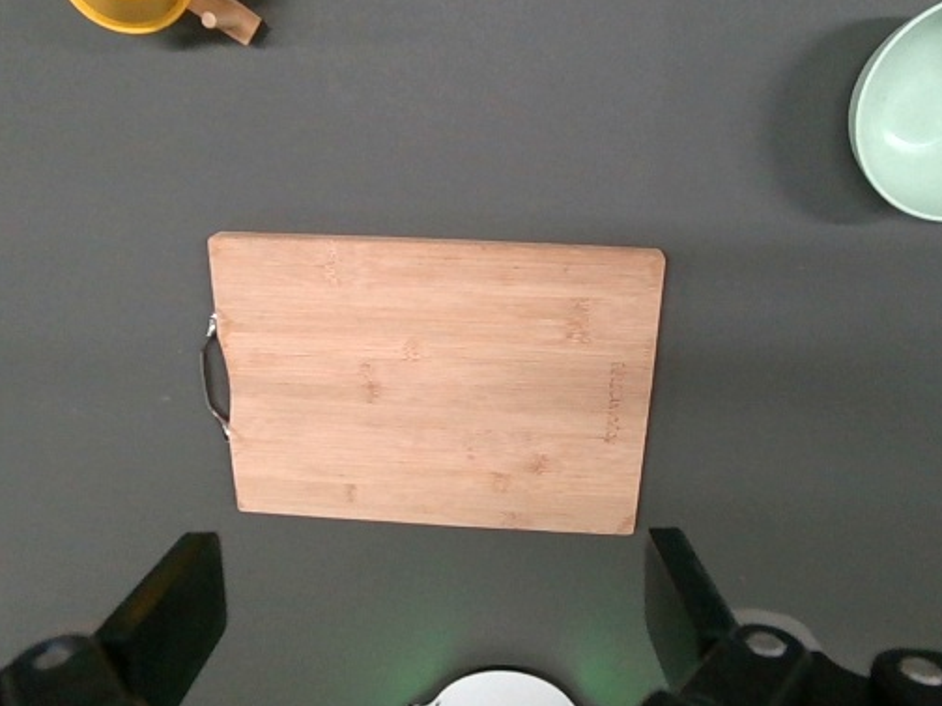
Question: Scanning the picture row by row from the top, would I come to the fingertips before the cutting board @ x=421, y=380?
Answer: No.

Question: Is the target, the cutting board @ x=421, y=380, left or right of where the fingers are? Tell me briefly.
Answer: The cutting board @ x=421, y=380 lies to the gripper's left.

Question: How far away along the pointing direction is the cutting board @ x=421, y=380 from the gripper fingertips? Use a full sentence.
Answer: Counting only the direction the gripper points, the cutting board @ x=421, y=380 is ahead of the jaw tips by 39.0 centimetres.

